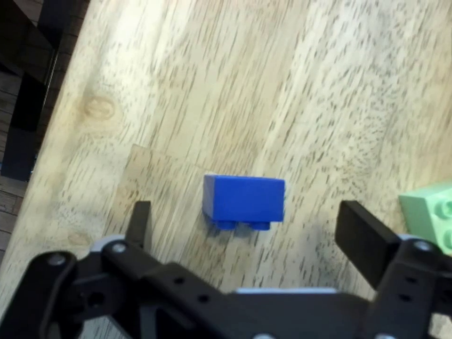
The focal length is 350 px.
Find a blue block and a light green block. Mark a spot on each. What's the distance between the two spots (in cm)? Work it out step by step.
Blue block: pixel (248, 200), depth ≈ 15.1 cm
Light green block: pixel (449, 213), depth ≈ 16.7 cm
Difference across the image ≈ 10.1 cm
Depth difference = 16.7 − 15.1 = 1.6 cm
Straight-line distance = √(difference across the image² + depth difference²) = √(10.1² + 1.6²) = 10.2 cm
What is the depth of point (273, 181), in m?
0.15
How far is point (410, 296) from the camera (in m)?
0.09
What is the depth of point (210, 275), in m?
0.18
